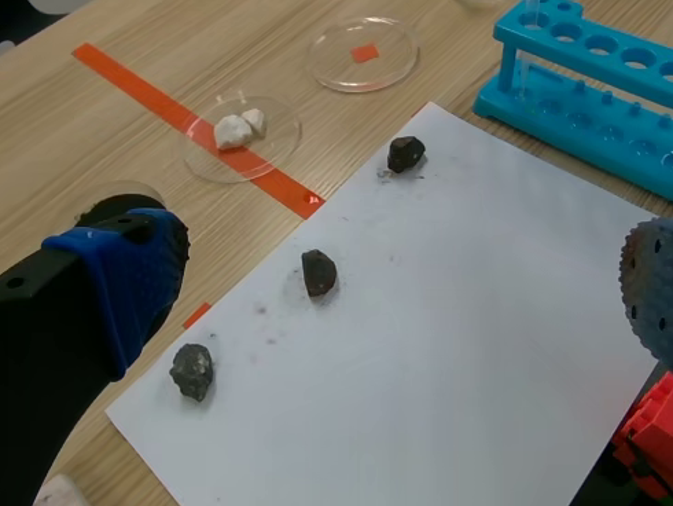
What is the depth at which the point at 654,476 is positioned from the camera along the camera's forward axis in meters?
0.268

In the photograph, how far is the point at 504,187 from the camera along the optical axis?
349 millimetres

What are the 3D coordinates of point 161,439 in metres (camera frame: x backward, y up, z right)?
(-0.288, -0.098, -0.092)

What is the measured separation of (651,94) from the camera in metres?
0.284

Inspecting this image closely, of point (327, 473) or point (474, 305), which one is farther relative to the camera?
point (474, 305)

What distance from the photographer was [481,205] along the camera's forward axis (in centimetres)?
34.4

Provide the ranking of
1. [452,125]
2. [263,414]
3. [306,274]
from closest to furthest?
[263,414]
[306,274]
[452,125]

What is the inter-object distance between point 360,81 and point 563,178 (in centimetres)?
17.4

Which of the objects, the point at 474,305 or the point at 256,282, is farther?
the point at 256,282

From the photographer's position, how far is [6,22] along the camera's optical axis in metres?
1.025

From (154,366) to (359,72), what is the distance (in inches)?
10.69

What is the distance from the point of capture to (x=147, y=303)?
10.5cm

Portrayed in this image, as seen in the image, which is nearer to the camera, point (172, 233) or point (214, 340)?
point (172, 233)

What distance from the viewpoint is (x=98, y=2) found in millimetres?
546

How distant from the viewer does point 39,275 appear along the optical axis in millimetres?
80

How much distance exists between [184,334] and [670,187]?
0.992ft

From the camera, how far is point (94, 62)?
0.489m

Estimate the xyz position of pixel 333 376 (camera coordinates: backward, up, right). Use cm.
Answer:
(-29.5, -6.6, -0.2)

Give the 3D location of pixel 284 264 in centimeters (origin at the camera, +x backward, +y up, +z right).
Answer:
(-33.9, -0.7, -3.2)

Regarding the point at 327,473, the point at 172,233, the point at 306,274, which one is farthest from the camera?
the point at 306,274

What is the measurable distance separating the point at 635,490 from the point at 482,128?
23.9 cm

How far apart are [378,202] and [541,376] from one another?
14.6 centimetres

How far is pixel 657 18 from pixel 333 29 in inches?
10.46
